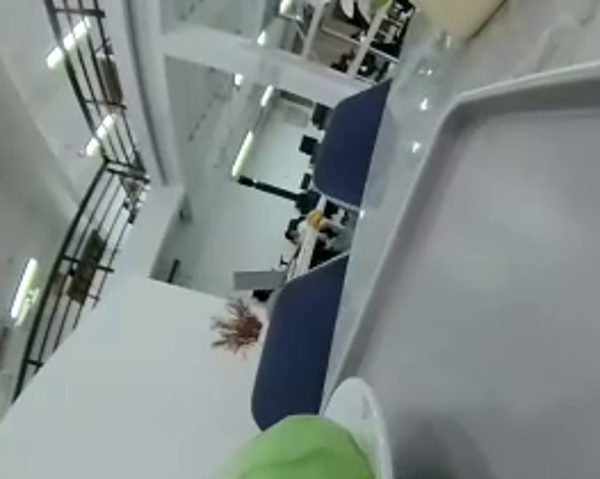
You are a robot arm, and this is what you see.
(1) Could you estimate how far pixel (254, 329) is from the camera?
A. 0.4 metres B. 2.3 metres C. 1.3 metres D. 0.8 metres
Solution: C
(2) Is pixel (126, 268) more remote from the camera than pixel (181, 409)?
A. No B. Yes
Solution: B
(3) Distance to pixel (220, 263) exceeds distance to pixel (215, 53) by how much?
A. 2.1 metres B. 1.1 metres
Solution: A
